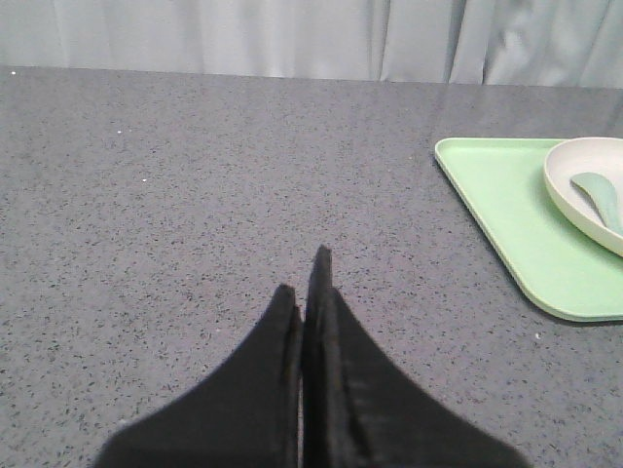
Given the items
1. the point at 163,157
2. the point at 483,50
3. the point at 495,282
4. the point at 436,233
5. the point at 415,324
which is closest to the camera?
the point at 415,324

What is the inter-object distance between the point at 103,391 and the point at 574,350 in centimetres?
30.8

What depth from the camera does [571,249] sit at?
42.1 cm

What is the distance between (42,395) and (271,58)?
1.754 feet

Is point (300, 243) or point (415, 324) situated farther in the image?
point (300, 243)

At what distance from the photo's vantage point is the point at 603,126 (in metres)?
0.654

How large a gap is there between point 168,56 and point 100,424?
529 mm

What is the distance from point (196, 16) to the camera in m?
0.641

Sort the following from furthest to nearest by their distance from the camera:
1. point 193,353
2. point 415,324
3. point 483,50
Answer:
point 483,50
point 415,324
point 193,353

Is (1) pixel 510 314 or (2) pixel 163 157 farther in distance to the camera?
(2) pixel 163 157

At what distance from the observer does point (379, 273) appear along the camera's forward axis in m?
0.378

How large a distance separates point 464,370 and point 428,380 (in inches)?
1.07

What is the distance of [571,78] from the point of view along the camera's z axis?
0.769 metres

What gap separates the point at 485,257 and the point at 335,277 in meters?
0.133

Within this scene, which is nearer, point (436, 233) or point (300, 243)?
point (300, 243)

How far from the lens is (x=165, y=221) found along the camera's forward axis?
1.342ft

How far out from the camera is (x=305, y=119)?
594 millimetres

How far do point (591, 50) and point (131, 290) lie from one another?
75.3 cm

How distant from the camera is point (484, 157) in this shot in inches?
21.40

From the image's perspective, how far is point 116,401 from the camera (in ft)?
0.903

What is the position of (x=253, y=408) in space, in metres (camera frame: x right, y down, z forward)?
(-0.008, 0.027, 0.067)

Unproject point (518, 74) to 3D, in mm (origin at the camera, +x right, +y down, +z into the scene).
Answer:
(323, -215, 753)

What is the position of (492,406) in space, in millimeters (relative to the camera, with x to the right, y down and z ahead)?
(110, 118, 293)
